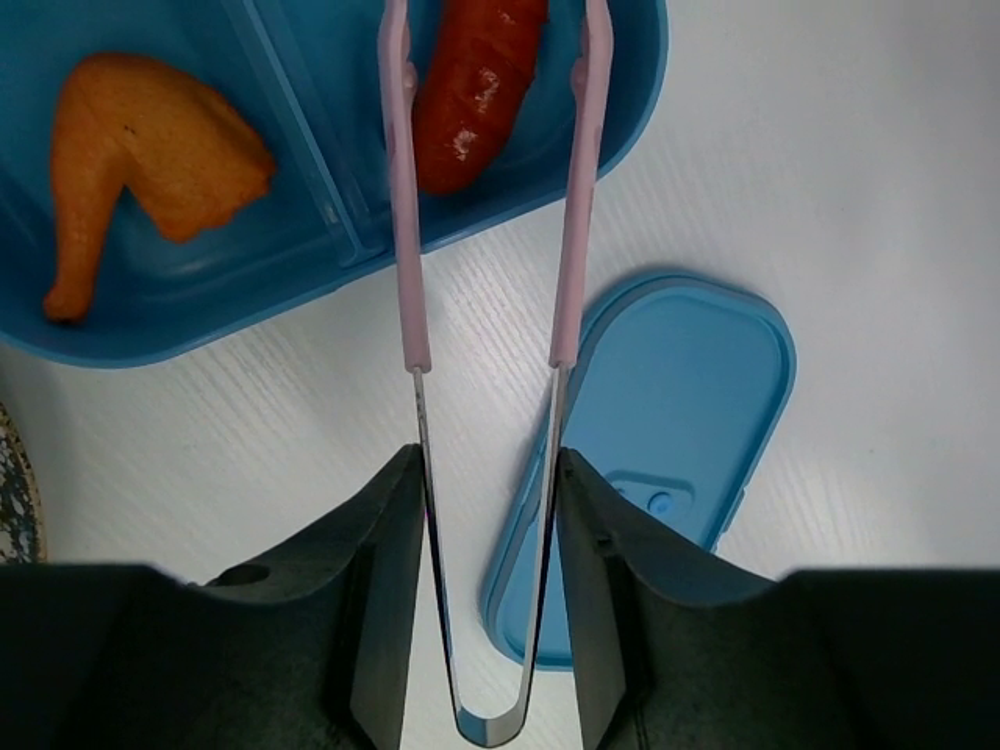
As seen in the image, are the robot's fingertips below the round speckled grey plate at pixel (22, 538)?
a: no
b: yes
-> a
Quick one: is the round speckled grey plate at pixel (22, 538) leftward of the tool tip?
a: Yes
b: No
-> a
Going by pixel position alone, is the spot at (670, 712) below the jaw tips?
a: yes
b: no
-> a
